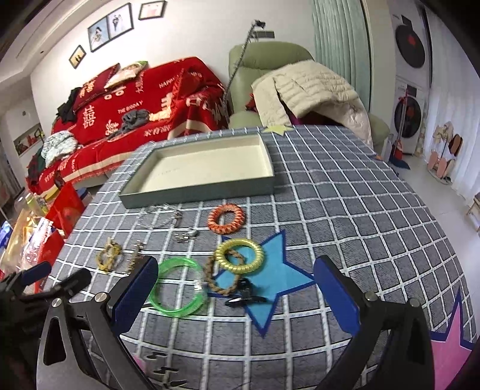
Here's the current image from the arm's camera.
Prompt: Compute the depth of the tray at (227,167) in camera coordinates. (in inches) Number only.
Response: 15.1

Prompt: I need the width of the orange coil at (230,228). (in inches) Number only.
Response: 2.1

Prompt: Farther one, the orange coil at (230,228) or the green armchair at (262,57)?
Response: green armchair

Prompt: How far is it from the tray at (227,167) over to the orange coil at (230,228) (inches)? Number only.
Response: 6.8

